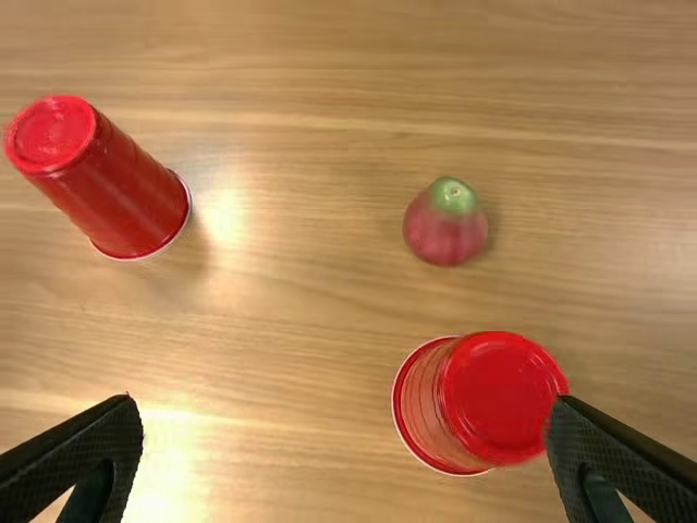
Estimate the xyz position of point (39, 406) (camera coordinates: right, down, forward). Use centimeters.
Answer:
(-23.5, 11.2, 32.6)

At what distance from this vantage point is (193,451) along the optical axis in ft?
1.01

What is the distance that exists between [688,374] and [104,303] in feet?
1.51

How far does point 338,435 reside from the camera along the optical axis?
1.007 feet

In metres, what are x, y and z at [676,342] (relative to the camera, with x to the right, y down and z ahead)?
(0.253, 0.060, 0.315)

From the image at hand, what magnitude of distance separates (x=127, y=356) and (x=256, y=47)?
1.088 ft

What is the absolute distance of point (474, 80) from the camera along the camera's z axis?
1.350 feet

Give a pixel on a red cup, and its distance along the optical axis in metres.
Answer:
[479,403], 0.202 metres

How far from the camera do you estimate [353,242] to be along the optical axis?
1.179 feet

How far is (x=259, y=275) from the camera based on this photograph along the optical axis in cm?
35.4

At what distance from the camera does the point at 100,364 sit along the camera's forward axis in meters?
0.34

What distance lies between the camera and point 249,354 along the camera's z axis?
331mm

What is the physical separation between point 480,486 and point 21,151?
381 mm

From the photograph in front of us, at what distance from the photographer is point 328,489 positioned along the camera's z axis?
29.5 centimetres

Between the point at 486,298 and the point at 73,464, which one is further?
the point at 486,298

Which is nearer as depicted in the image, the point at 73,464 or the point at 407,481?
the point at 73,464

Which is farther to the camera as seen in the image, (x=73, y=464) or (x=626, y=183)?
(x=626, y=183)
